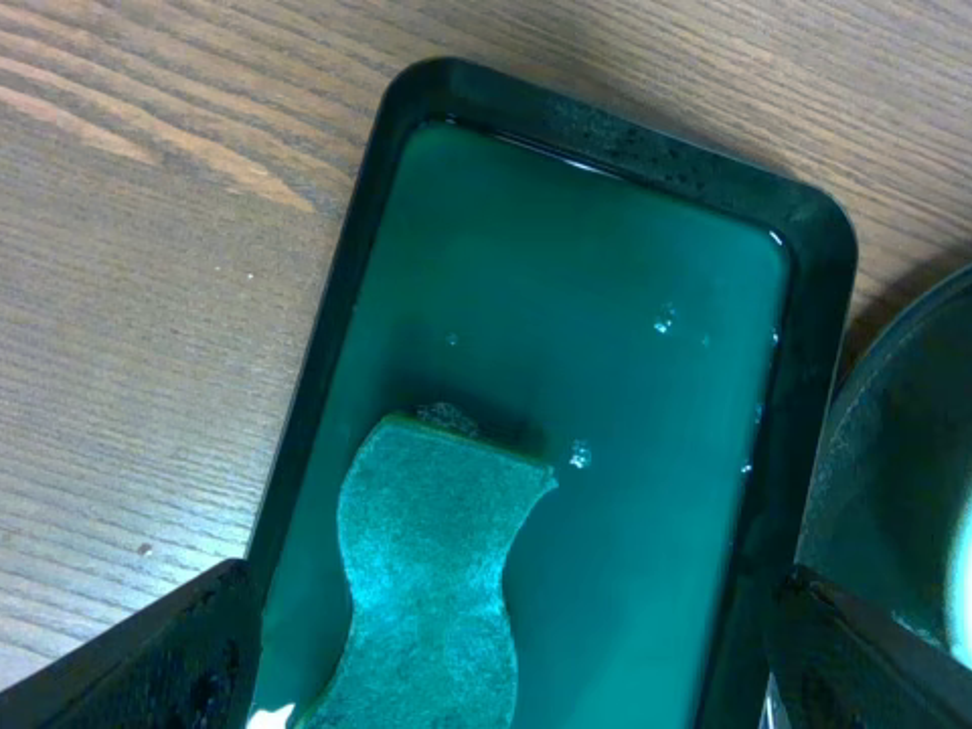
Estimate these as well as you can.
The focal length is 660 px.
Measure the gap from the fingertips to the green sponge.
135 millimetres
